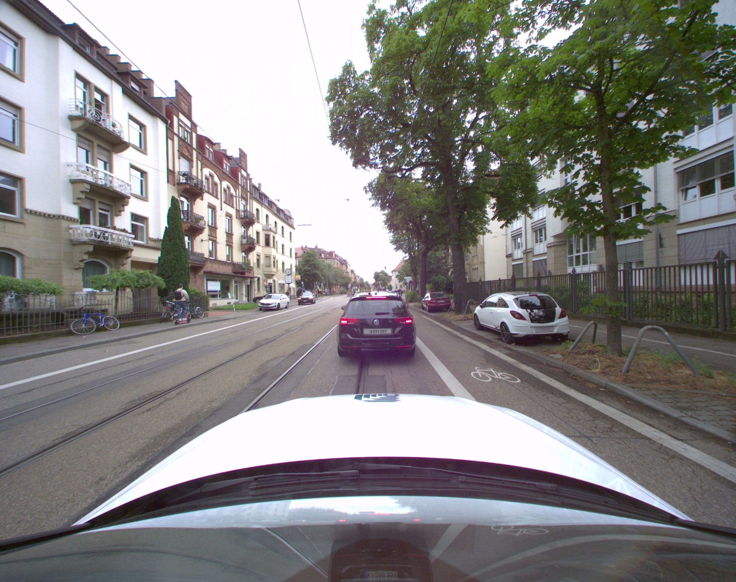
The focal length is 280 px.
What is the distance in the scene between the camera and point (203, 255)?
2785cm

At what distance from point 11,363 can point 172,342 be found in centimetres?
322

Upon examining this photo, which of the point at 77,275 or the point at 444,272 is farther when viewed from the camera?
the point at 444,272

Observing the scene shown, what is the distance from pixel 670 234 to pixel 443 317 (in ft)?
38.3

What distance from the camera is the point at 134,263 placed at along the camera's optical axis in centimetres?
2064

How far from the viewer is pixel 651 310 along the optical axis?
349 inches

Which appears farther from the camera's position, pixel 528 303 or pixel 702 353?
pixel 528 303

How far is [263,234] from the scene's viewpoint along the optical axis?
141 feet

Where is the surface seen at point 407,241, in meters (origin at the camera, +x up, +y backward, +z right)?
(5.93, -35.02, 4.43)

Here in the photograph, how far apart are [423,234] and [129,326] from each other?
2063cm

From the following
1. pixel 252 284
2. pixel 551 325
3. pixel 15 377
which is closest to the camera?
pixel 15 377

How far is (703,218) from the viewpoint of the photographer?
12.2 metres

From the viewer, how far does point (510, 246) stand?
2943 cm

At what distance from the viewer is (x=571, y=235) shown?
584 centimetres

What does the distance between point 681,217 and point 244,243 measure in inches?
1601

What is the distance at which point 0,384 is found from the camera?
497 centimetres

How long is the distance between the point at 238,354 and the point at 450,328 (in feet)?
26.1

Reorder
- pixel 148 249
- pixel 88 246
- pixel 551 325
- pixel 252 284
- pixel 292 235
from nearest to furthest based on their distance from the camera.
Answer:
pixel 551 325 → pixel 88 246 → pixel 148 249 → pixel 252 284 → pixel 292 235

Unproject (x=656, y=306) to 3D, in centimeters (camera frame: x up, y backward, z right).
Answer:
(-54, -865, 888)

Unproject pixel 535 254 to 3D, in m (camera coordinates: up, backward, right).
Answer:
(3.17, -25.18, 14.87)

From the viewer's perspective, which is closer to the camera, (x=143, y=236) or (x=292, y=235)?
(x=143, y=236)

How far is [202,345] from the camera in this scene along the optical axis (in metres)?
8.36

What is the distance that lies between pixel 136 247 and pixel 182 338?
15099mm
